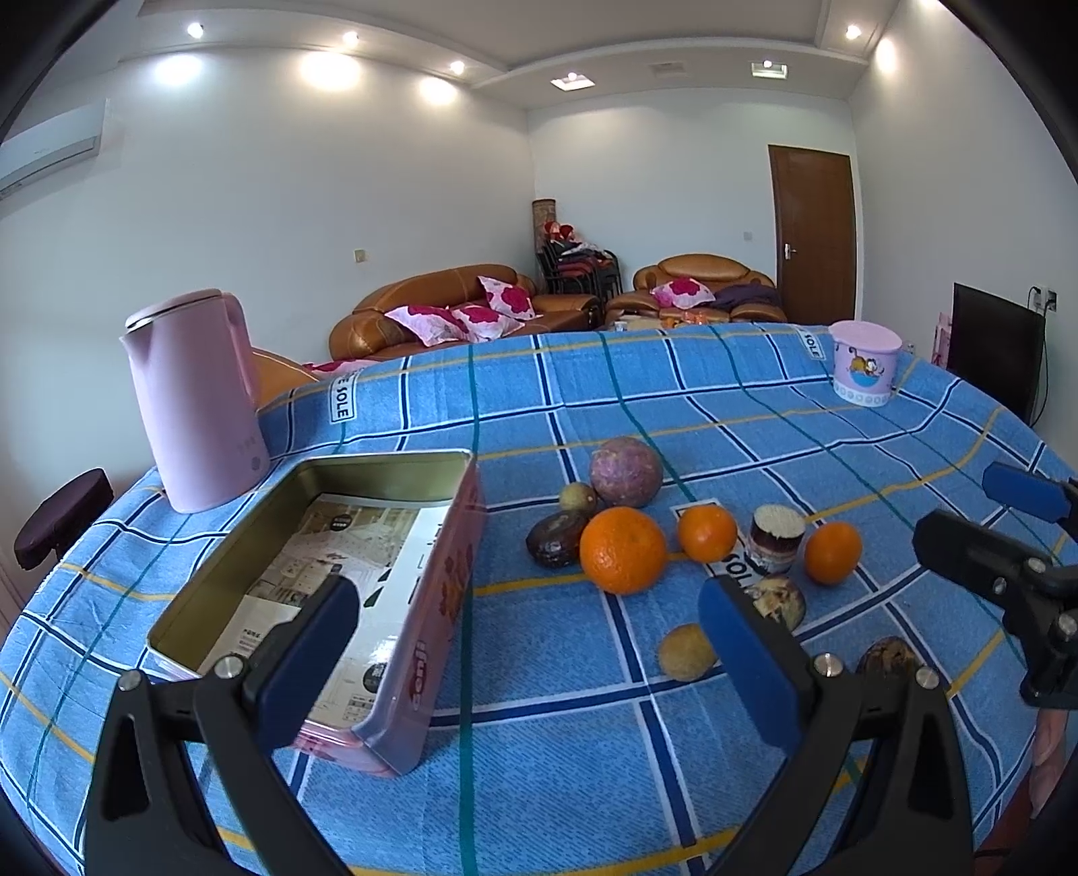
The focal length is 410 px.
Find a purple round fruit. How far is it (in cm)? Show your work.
Position in the image: (626, 470)
Opposite edges: (589, 472), (661, 472)
Apparent span = 661 − 589 = 72 px
Actual span ≈ 4.7 cm
Depth = focal length × actual span ÷ apparent span = 410 × 4.7 ÷ 72 = 26.8 cm
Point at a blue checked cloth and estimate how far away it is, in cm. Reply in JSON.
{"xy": [566, 759], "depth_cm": 13.2}
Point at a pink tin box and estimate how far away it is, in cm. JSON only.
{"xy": [395, 524], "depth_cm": 28.5}
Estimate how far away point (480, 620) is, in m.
0.206
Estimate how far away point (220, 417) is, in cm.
32.8
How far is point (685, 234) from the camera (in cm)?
348.4
